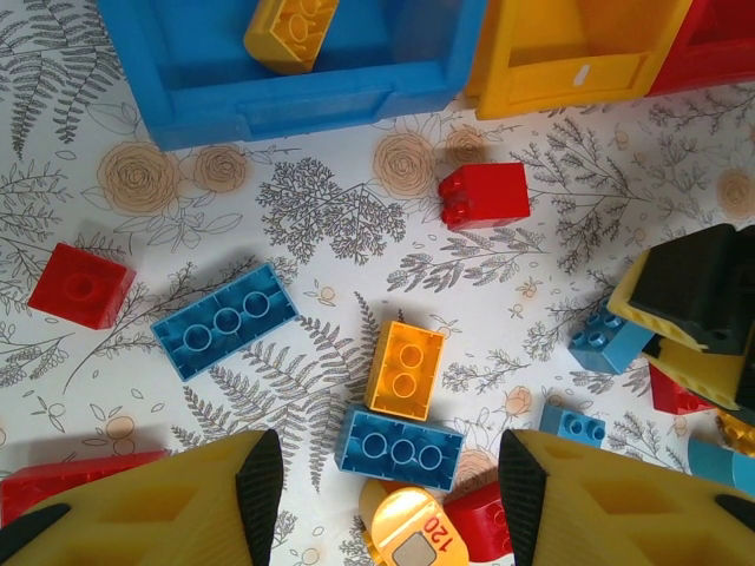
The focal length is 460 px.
Operator: Moving the blue bin located at (x=177, y=56) the greatest distance sideways to touch a side border, which border, right or left, would it touch? Answer in JSON.
Robot: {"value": "right"}
Operator: If this photo were flipped horizontally, left to right, would the blue brick located at (x=253, y=305) be on the right or left side of the orange lego located at (x=407, y=353)? Answer in JSON.
Robot: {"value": "right"}
Operator: Reading the image from right to left, which do you come to first, the orange lego located at (x=407, y=353) or the blue brick located at (x=253, y=305)? Answer in JSON.
Robot: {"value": "the orange lego"}
Operator: If the camera wanted to lean toward the blue bin located at (x=177, y=56), which way would it lean, right or left? Answer in JSON.
Robot: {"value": "left"}
